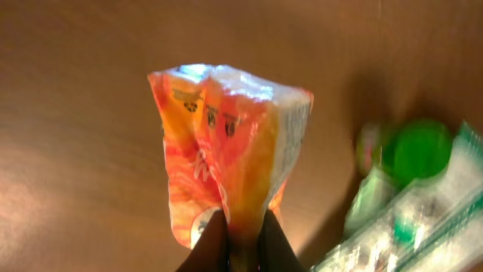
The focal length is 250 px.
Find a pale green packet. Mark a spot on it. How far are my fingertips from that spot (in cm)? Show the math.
Where the fingertips would meet: pixel (238, 225), depth ≈ 9.5 cm
Pale green packet: pixel (391, 237), depth ≈ 30.1 cm
Forward = object depth − fingertip depth = 30.1 − 9.5 = 20.6 cm
Right of the fingertips ≈ 18.9 cm
Down from the fingertips ≈ 9.2 cm
Total distance = √(forward² + right² + down²) = √(20.6² + 18.9² + 9.2²) = 29.4 cm
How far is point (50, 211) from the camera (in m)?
0.328
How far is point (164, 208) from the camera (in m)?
0.336
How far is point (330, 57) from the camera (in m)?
0.330
